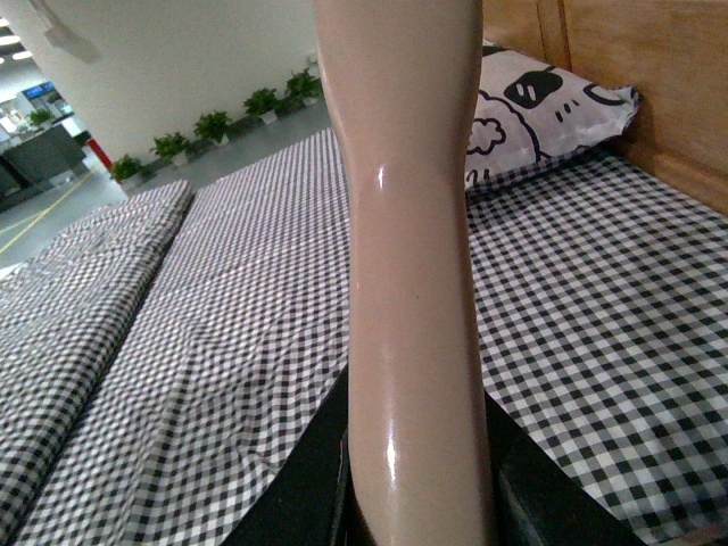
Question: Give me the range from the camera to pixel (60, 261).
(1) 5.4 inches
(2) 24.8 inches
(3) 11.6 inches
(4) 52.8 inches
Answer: (4) 52.8 inches

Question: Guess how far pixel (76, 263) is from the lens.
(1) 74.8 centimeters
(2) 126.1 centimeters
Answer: (2) 126.1 centimeters

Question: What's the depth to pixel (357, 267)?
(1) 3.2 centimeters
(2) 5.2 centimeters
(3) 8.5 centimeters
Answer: (3) 8.5 centimeters

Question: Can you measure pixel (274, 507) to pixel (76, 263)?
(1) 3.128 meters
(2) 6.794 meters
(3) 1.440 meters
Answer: (3) 1.440 meters

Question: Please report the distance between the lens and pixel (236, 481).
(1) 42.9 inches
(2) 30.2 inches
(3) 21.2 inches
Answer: (3) 21.2 inches

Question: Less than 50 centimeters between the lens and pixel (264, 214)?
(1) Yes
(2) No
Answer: (2) No

